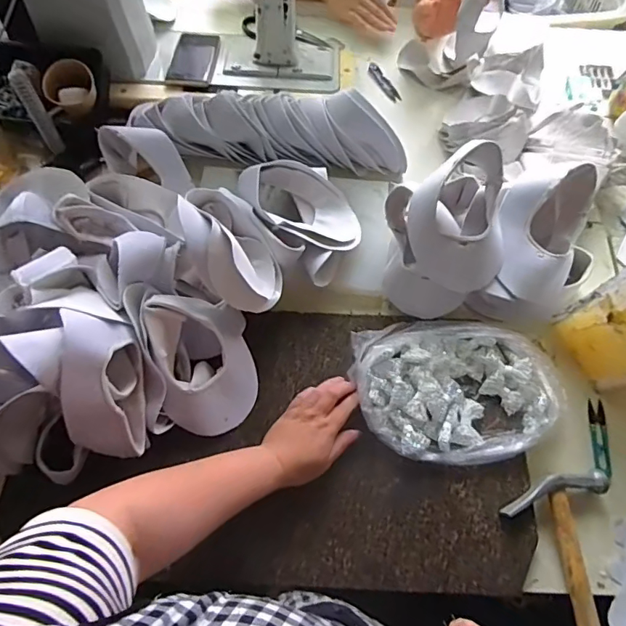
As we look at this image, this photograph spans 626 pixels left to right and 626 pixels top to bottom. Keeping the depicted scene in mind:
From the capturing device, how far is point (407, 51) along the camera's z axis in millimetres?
898

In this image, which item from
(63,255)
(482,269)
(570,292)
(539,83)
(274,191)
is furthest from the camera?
(539,83)

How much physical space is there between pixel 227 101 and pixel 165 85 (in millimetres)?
181

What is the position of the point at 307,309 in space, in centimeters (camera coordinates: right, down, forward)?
(-0.8, -0.5, 68.3)

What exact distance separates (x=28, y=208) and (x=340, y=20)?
0.72 m

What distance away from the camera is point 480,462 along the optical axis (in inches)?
22.91

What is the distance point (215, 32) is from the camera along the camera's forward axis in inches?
36.63

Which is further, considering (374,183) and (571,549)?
(374,183)

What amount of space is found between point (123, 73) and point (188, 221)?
0.44 m

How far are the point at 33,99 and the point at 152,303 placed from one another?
418mm

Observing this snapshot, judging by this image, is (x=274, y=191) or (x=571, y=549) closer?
(x=571, y=549)

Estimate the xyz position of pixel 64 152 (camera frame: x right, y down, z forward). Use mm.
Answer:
(-404, -261, 766)

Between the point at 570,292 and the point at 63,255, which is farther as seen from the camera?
the point at 570,292

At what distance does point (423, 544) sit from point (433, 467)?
8.9cm

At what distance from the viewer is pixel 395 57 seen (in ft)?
3.00

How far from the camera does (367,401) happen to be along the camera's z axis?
0.58 m

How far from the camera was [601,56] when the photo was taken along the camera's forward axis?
0.94 meters

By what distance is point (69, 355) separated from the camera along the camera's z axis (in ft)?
1.47

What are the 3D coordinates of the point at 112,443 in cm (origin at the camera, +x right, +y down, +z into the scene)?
(-21.6, 14.0, 50.8)

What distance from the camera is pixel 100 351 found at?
0.47 metres

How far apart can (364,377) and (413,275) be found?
0.16 metres

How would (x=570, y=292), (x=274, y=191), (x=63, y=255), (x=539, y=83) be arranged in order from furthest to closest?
(x=539, y=83) → (x=274, y=191) → (x=570, y=292) → (x=63, y=255)

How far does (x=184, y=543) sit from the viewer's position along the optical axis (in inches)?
17.42
